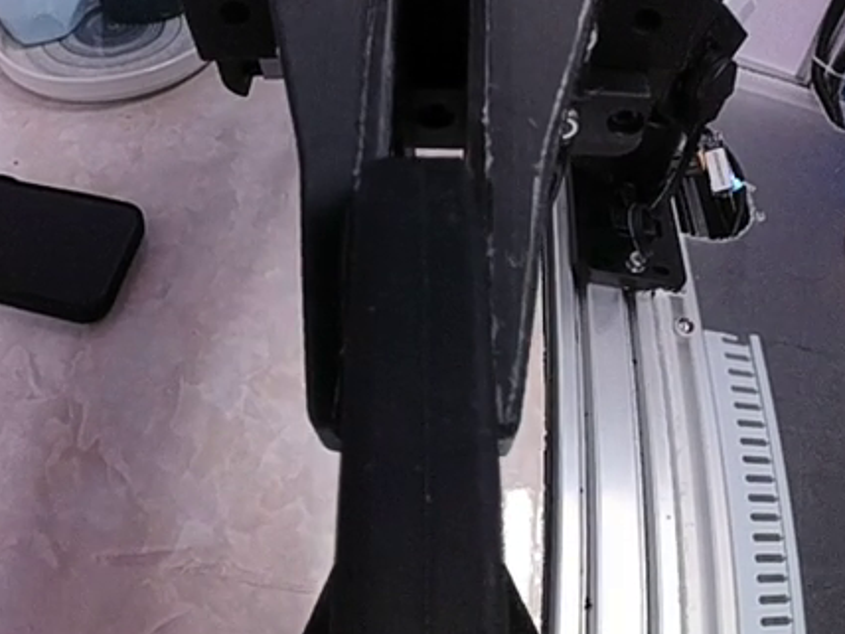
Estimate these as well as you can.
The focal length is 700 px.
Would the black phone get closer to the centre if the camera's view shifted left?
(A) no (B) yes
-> (B) yes
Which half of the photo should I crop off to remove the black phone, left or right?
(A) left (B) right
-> (A) left
